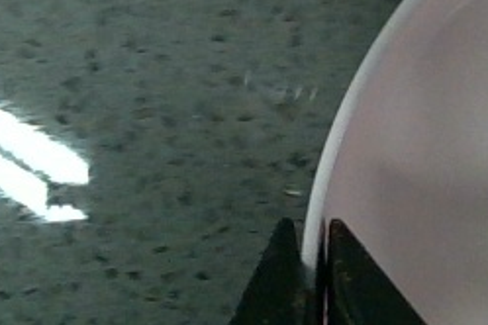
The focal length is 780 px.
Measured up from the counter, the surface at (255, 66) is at 0.0 cm.
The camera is 13.6 cm above the counter.
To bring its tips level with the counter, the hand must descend 3.7 cm.
